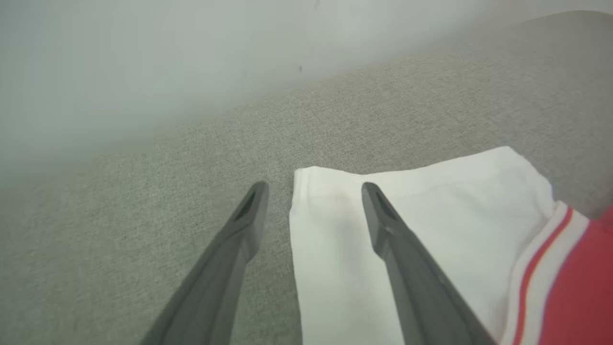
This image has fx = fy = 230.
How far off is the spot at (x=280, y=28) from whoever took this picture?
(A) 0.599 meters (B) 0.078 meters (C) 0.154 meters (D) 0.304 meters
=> D
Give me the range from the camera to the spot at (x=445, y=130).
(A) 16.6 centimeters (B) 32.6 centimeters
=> A
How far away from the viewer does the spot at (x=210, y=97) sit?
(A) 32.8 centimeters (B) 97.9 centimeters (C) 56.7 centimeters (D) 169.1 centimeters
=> A
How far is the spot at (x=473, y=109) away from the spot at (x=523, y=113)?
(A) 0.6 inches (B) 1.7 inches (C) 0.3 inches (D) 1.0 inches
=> B
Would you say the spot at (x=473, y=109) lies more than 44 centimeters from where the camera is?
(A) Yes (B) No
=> B
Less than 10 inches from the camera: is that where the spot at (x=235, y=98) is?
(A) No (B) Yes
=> A
